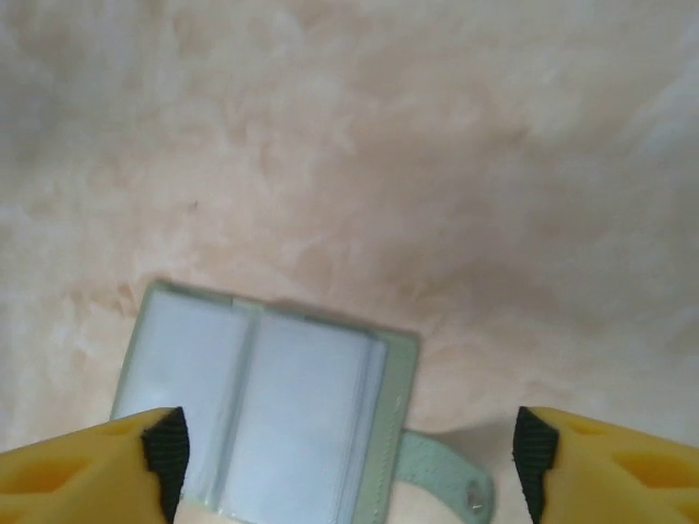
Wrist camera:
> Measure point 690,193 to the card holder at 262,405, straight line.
21.4 cm
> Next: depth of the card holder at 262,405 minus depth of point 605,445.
14.0 cm
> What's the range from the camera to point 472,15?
22.5 cm
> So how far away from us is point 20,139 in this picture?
31.1 cm
